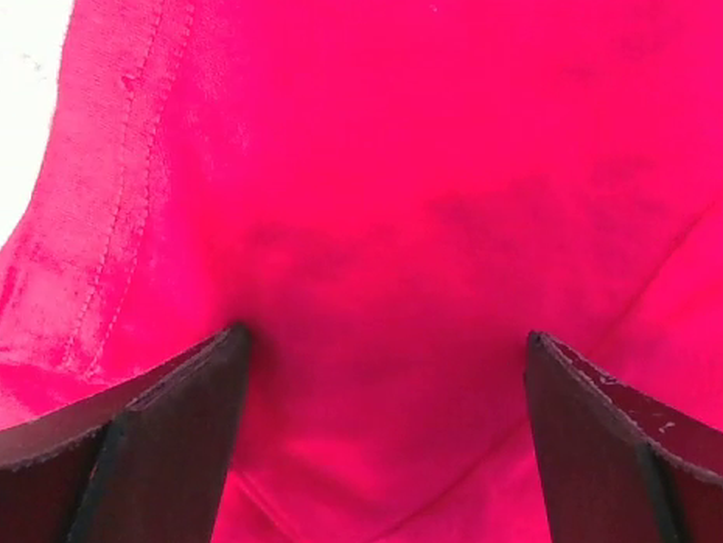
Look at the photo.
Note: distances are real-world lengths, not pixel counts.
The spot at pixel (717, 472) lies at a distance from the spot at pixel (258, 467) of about 11.6 centimetres.
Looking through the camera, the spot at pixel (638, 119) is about 14.2 centimetres away.
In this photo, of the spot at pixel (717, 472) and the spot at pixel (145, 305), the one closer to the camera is the spot at pixel (717, 472).
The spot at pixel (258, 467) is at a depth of 15.7 centimetres.
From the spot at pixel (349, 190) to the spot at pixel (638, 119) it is 7.2 centimetres.
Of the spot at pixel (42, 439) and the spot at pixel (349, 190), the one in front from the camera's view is the spot at pixel (42, 439).
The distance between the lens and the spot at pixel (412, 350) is 15.3 centimetres.
